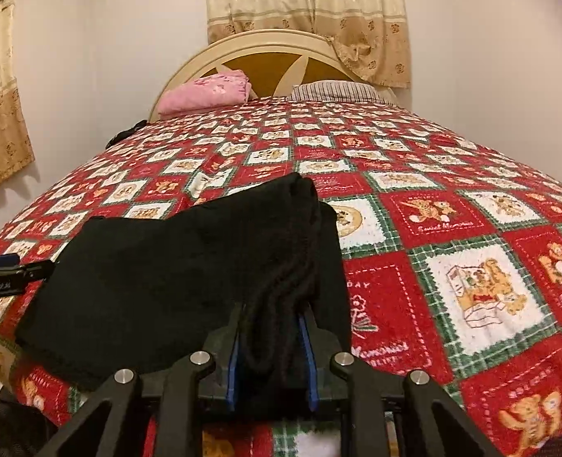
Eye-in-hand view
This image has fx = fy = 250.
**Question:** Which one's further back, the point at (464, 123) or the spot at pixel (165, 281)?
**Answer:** the point at (464, 123)

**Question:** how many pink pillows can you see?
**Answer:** there is one pink pillow.

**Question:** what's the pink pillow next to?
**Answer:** the pink pillow is next to a striped pillow.

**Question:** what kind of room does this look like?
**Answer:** it looks like a bedroom with pale walls and patterned curtains.

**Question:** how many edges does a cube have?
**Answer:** twelve edges

